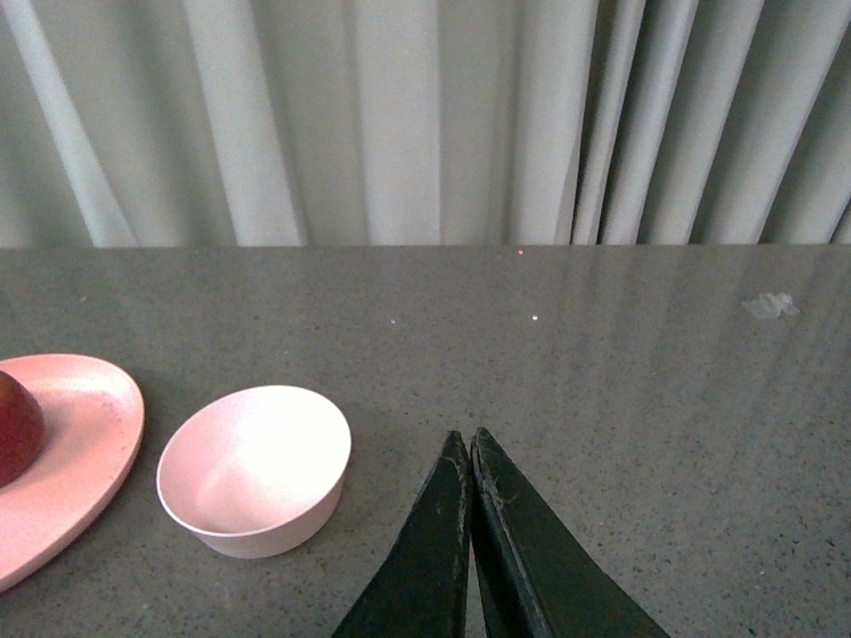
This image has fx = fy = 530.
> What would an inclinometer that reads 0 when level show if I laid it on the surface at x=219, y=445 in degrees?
62
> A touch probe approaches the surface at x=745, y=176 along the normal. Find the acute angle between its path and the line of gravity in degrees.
81
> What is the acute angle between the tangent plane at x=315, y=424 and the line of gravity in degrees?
26
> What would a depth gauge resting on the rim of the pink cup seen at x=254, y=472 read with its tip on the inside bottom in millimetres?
38
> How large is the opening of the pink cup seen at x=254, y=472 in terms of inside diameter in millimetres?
111
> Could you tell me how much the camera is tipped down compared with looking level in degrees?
32
